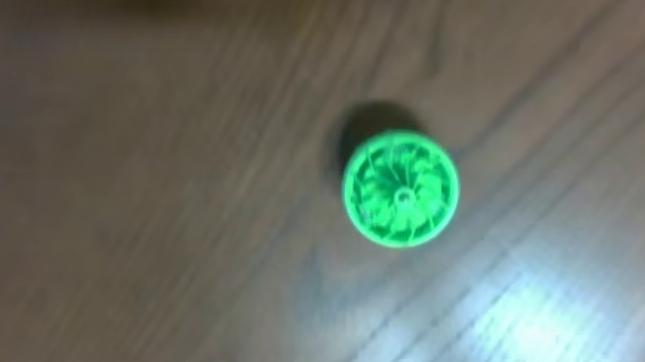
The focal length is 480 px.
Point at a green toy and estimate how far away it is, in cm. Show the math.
Position in the image: (400, 177)
Edges: (401, 131), (401, 247)
Apparent size = 247 − 131 = 116 px
Physical size ≈ 5.1 cm
Distance = focal length × physical size ÷ apparent size = 480 × 5.1 ÷ 116 = 21.1 cm
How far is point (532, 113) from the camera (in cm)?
23.2
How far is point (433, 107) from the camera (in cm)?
22.8
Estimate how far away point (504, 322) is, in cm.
26.5
